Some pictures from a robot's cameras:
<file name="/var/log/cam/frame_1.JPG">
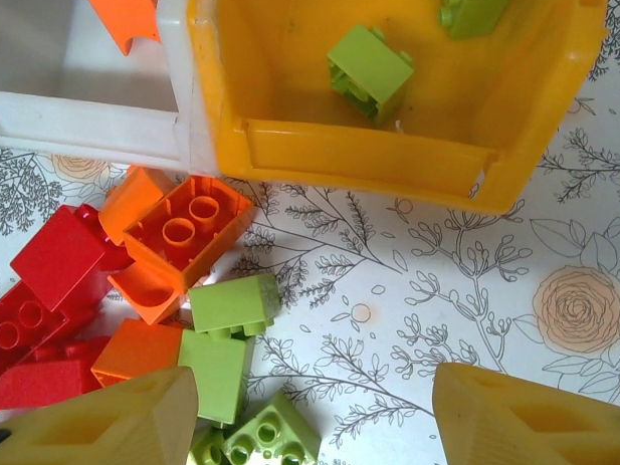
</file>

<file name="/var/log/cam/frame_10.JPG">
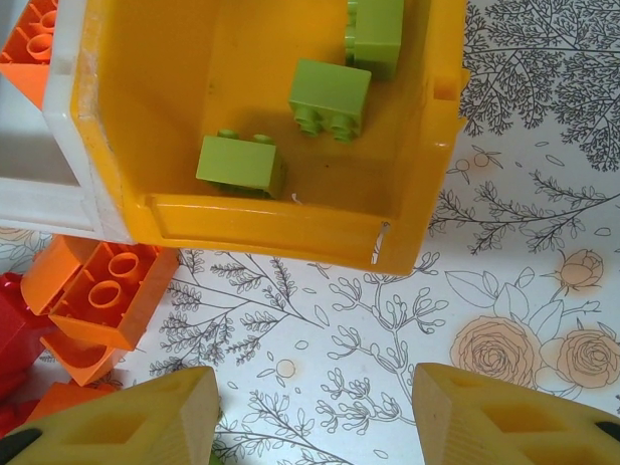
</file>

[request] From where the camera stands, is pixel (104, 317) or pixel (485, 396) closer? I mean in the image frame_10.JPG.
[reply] Pixel (485, 396).
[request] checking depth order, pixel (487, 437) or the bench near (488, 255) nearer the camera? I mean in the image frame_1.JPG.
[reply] Pixel (487, 437).
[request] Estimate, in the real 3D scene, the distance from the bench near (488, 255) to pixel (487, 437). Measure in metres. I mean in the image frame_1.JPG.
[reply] Approximately 0.127 metres.
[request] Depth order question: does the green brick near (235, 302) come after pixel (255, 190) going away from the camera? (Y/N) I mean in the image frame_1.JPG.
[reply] N.
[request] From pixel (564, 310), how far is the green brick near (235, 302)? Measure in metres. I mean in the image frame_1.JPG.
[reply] Approximately 0.146 metres.
